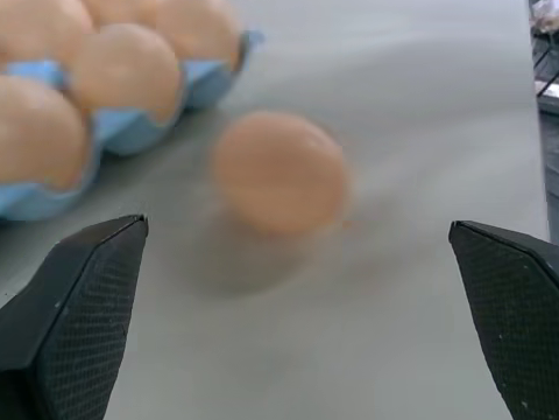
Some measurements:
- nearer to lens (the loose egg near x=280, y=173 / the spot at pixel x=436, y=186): the loose egg near x=280, y=173
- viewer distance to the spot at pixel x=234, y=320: 13.3 centimetres
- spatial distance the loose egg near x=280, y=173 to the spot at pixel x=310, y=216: 1.8 centimetres
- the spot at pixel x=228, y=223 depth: 16.1 centimetres
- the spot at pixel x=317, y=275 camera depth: 14.7 centimetres
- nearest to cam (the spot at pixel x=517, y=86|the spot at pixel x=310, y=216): the spot at pixel x=310, y=216
